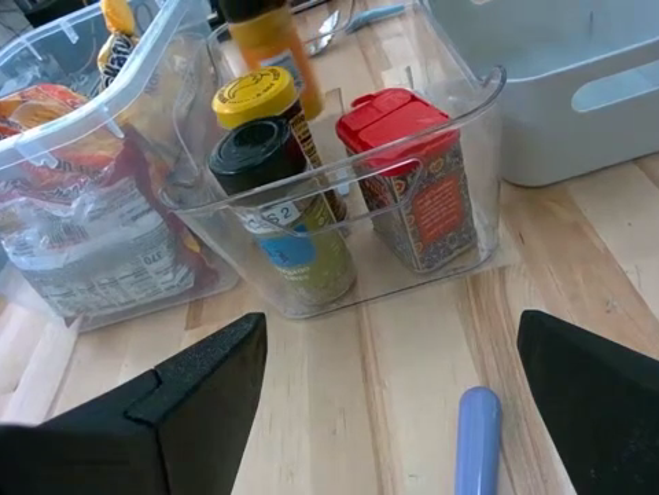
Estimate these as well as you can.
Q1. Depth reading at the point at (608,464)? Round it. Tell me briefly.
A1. The point at (608,464) sits about 3 inches away.

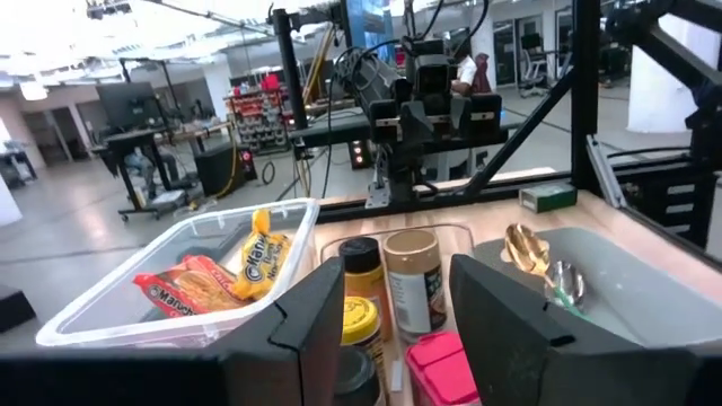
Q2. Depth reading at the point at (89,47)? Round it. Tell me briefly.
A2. The point at (89,47) sits about 167 inches away.

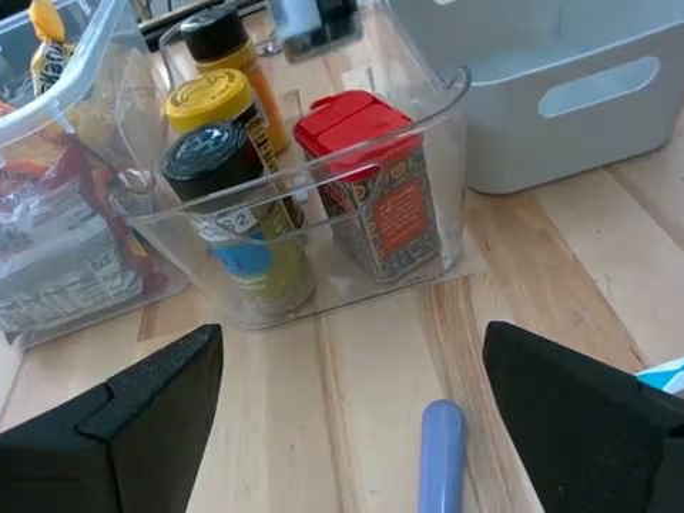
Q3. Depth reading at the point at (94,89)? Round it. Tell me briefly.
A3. The point at (94,89) sits about 9 inches away.

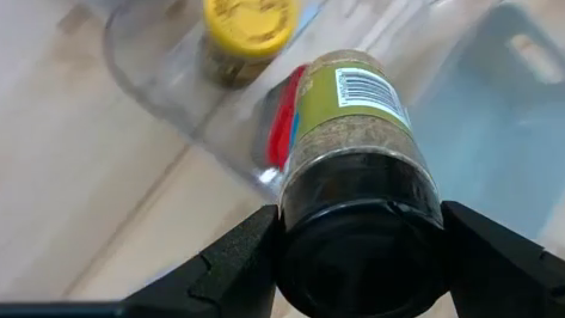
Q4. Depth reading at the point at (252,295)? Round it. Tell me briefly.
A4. The point at (252,295) sits about 3 inches away.

